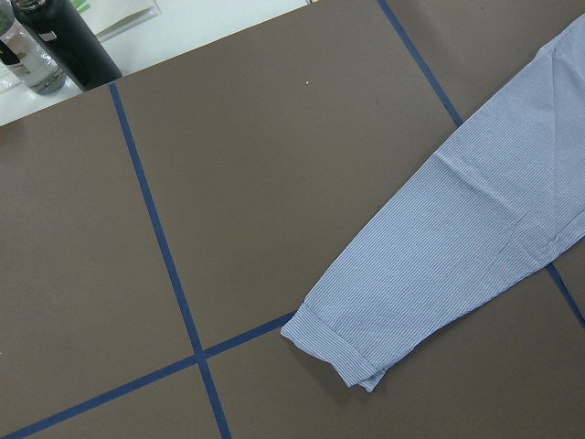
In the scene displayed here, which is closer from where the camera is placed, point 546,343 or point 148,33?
point 546,343

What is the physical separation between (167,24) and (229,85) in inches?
9.63

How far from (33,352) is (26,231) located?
0.500 feet

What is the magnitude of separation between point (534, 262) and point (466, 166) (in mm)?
134

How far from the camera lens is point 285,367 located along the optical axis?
1.536ft

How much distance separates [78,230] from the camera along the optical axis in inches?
21.12

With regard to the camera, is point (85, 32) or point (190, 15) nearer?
point (85, 32)

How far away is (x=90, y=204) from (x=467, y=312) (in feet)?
1.559

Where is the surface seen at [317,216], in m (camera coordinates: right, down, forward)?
(0.030, -0.007, 0.518)

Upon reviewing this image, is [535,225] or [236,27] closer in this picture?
[535,225]

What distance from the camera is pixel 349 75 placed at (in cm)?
57.5

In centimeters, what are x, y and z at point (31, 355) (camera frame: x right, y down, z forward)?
(-30.4, 15.5, 49.3)

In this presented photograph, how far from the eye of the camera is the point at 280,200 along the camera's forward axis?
1.732ft

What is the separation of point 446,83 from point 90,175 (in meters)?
0.484

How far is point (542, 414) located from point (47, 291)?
1.875ft

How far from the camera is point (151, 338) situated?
19.22 inches

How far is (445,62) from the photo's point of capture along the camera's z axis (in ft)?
1.871

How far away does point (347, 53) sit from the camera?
0.586 metres

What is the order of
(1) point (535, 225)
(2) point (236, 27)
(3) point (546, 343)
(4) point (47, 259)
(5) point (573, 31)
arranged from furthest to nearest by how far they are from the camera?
(2) point (236, 27) > (5) point (573, 31) > (4) point (47, 259) > (1) point (535, 225) > (3) point (546, 343)

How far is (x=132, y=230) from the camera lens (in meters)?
0.531

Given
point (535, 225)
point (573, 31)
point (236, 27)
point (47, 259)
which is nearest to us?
point (535, 225)

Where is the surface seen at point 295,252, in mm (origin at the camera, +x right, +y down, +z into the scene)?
(3, 37, 506)

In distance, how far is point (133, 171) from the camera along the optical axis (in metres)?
0.556
